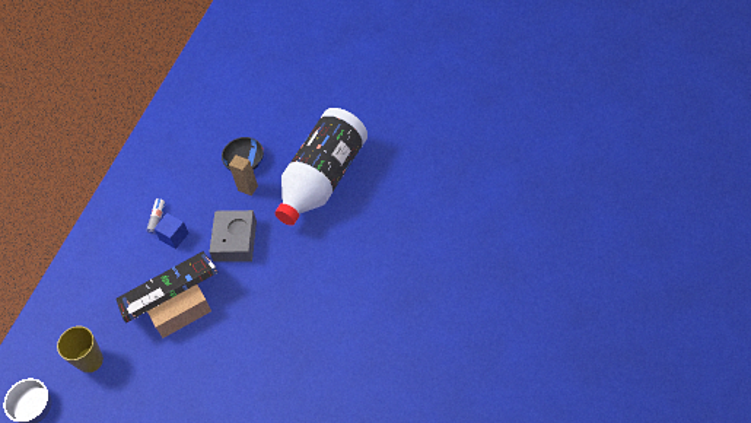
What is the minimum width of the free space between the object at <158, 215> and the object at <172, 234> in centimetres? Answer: 0.8
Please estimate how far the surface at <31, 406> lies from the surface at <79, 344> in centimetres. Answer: 9.6
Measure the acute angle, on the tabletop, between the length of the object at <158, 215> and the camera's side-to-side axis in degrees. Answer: 82
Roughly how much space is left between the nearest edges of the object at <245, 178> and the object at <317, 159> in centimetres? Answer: 4.3
